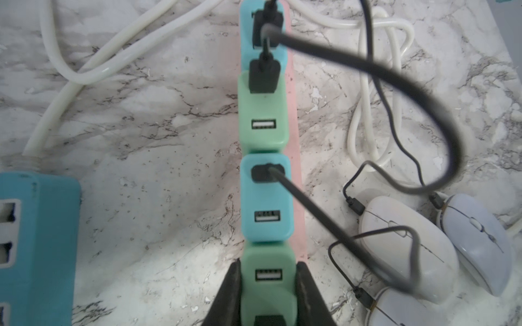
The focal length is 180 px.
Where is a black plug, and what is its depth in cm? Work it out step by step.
Pixel: (265, 68)
Edges: (249, 66), (280, 66)
Apparent size = 280 - 249 = 31 px
True size ≈ 1.3 cm
Depth = focal length × true size / apparent size = 180 × 1.3 / 31 = 7.5 cm
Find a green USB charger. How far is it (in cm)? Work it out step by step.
Pixel: (263, 111)
Edges: (238, 113), (287, 110)
Apparent size = √((287 - 238)² + (113 - 110)²) = 49 px
True size ≈ 2.2 cm
Depth = focal length × true size / apparent size = 180 × 2.2 / 49 = 8.1 cm
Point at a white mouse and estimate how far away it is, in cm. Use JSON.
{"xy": [387, 212], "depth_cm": 16.9}
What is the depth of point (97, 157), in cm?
13.8
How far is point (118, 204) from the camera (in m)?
0.136
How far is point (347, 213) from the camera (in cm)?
17.9
